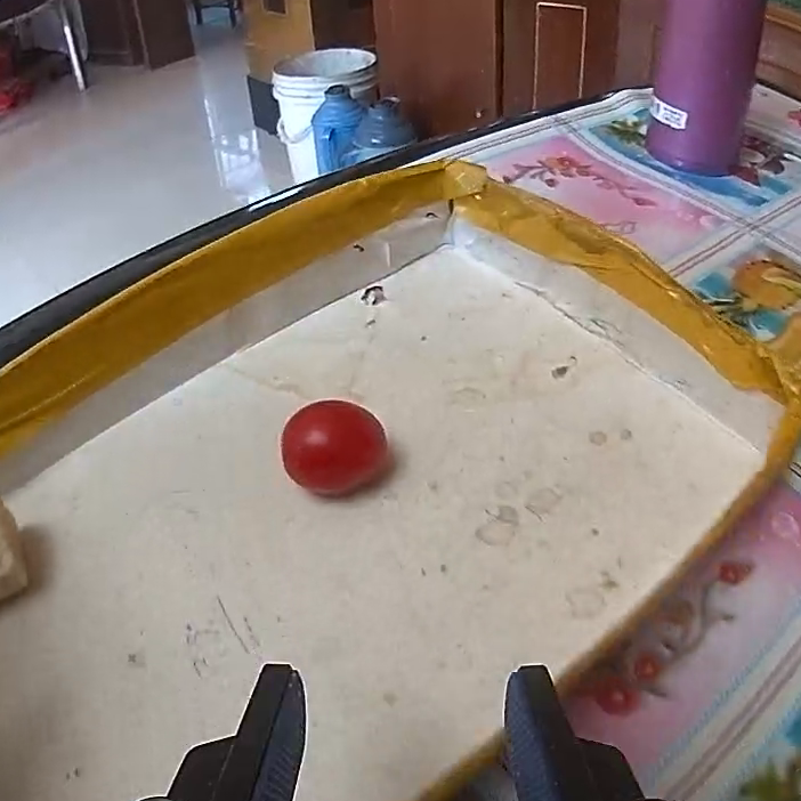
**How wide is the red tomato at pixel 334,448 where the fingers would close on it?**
It's about 3.3 centimeters across.

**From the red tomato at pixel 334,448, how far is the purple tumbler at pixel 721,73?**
33.1 centimeters

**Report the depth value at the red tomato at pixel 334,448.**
It's 21.1 centimeters away.

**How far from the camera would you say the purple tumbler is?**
It's 32.0 centimeters away.

